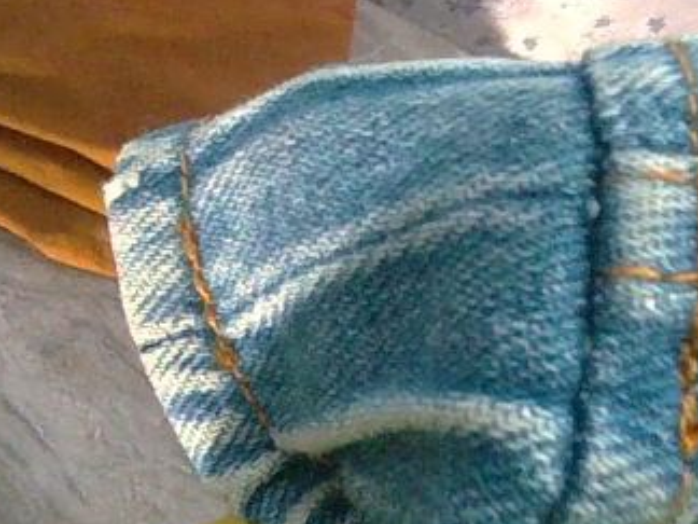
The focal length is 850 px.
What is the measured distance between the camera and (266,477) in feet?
0.234

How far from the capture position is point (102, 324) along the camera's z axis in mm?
401

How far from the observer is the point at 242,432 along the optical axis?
7.0 centimetres

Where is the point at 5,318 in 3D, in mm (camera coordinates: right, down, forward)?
(-152, 24, 385)

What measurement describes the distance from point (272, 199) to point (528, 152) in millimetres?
21

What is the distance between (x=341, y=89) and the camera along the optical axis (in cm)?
7.1

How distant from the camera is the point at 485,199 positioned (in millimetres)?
61

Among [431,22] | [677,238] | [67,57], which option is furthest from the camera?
[431,22]

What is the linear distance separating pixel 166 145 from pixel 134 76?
13.87 inches

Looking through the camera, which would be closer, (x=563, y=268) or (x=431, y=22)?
(x=563, y=268)

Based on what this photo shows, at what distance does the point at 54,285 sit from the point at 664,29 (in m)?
0.412

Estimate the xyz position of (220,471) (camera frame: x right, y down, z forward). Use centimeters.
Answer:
(-1.0, 1.7, 7.1)

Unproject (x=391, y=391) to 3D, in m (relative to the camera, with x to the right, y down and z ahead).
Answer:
(0.003, 0.009, 0.063)

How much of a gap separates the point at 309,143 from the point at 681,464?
0.121 feet

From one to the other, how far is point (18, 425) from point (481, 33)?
1.278 feet

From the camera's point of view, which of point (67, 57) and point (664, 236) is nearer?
point (664, 236)

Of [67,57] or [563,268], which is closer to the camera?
[563,268]

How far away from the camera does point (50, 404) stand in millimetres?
379

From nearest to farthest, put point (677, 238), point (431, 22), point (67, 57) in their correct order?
point (677, 238)
point (67, 57)
point (431, 22)

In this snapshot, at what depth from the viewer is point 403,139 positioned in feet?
0.215

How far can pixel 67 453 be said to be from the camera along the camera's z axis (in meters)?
0.374

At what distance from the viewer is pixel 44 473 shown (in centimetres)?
36.8

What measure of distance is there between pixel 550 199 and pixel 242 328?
0.088ft
